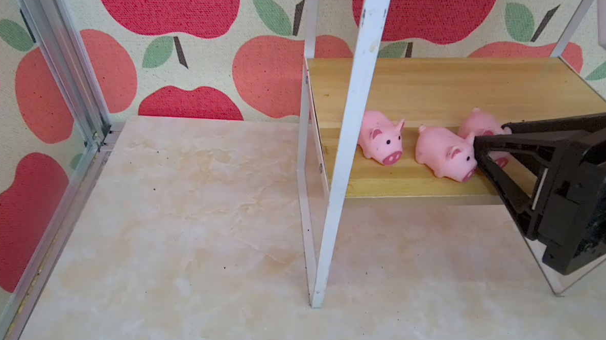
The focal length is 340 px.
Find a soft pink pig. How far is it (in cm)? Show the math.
Location: (379, 140)
Endpoints: (377, 160), (385, 116)
Size in pixels = √((385 - 377)² + (160 - 116)²) = 45 px
Actual size ≈ 3.4 cm
Depth = focal length × actual size / size in pixels = 340 × 3.4 / 45 = 25.7 cm
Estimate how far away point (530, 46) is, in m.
0.50
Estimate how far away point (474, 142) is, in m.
0.26
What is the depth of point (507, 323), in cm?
37.1
